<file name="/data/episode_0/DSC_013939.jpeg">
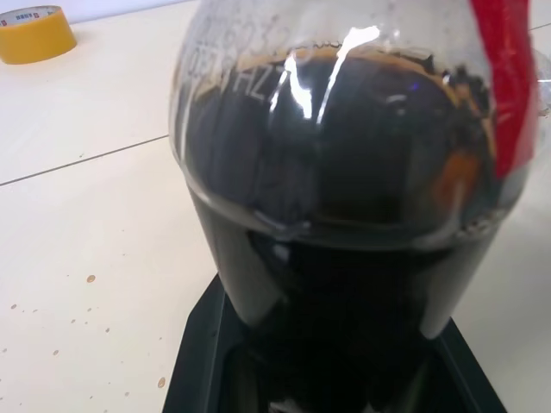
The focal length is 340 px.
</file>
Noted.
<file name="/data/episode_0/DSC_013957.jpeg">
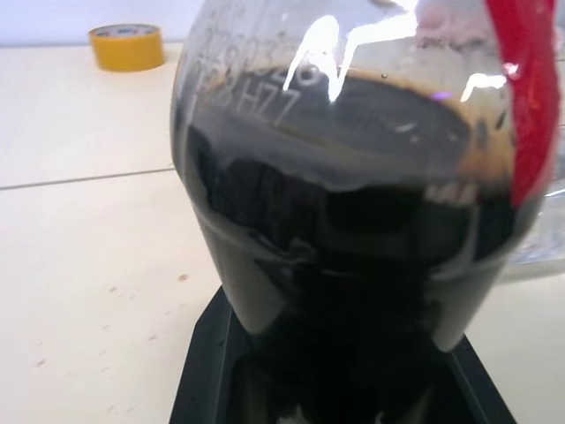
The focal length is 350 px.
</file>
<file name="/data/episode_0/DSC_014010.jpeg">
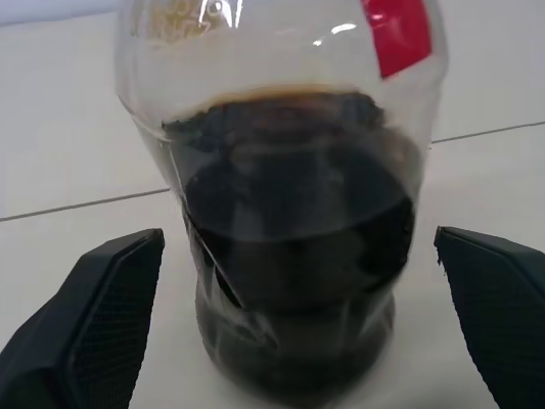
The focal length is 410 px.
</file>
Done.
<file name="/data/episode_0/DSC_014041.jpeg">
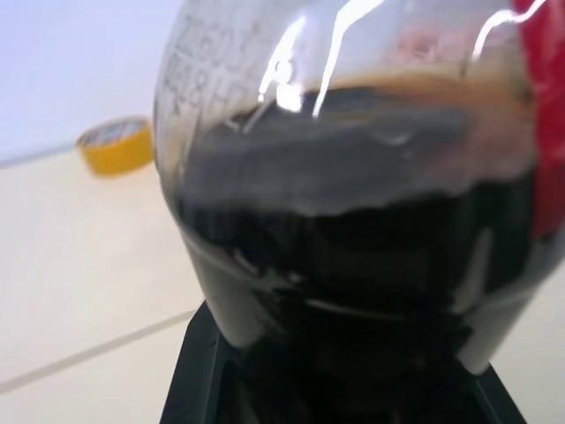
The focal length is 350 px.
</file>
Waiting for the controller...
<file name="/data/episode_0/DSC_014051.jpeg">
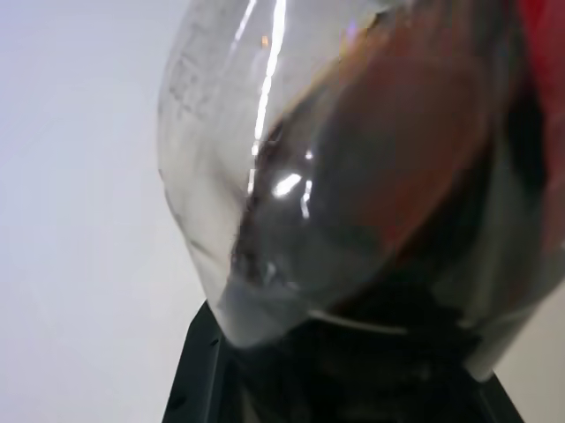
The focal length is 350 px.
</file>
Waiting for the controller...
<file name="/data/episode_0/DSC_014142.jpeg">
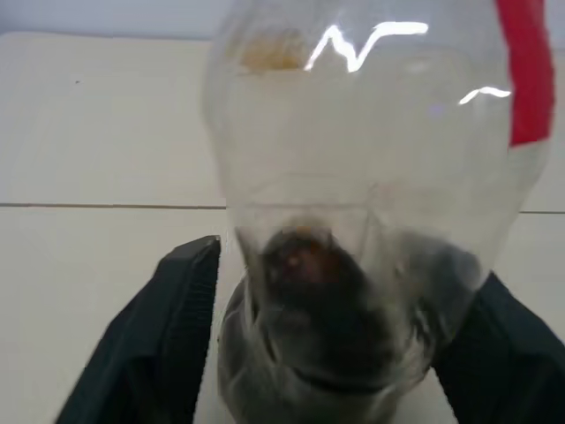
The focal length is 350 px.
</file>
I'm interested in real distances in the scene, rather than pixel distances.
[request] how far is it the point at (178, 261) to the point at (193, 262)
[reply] 0.4 centimetres
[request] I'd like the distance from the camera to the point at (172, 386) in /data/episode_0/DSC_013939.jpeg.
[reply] 5.6 centimetres
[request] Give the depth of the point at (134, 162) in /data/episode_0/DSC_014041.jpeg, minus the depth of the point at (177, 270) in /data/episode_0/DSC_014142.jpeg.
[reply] 31.2 centimetres
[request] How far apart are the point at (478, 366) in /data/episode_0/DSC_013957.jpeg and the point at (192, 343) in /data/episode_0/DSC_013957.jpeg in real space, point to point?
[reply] 6.3 centimetres
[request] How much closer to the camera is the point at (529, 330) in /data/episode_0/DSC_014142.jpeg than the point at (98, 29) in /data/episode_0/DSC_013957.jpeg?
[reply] 36.7 centimetres
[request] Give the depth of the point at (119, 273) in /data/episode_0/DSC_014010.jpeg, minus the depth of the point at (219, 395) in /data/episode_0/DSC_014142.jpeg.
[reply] -3.1 centimetres
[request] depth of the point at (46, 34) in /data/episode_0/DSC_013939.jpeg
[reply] 37.1 centimetres
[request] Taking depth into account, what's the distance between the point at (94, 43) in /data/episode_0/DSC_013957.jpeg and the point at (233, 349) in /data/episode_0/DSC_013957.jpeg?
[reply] 46.5 centimetres
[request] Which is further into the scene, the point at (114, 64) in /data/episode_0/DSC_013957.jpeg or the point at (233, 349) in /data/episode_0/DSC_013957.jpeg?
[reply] the point at (114, 64) in /data/episode_0/DSC_013957.jpeg
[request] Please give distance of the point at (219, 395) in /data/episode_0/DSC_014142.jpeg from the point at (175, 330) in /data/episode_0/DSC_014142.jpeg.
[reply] 5.4 centimetres
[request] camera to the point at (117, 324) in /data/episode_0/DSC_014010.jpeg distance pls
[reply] 7.1 centimetres
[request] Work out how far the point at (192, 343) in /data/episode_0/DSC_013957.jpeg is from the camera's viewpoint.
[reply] 7.9 centimetres
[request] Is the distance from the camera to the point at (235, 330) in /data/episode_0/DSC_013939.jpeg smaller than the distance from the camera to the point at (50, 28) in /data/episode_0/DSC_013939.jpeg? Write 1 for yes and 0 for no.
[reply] 1
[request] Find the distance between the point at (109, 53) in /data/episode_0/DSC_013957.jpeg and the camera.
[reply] 40.8 centimetres
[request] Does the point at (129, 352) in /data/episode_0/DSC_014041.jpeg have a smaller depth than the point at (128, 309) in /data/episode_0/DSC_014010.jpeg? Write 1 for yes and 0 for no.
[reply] 0
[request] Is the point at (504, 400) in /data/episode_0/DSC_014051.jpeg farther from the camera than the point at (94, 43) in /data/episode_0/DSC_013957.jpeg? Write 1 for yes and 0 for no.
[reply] 0
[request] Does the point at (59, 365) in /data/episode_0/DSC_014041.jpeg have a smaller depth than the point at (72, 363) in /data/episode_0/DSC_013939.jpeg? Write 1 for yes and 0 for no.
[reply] 0
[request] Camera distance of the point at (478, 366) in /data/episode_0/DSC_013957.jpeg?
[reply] 7.4 centimetres
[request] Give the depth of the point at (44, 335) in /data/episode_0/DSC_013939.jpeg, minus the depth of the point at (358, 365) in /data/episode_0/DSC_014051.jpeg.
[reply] 7.5 centimetres
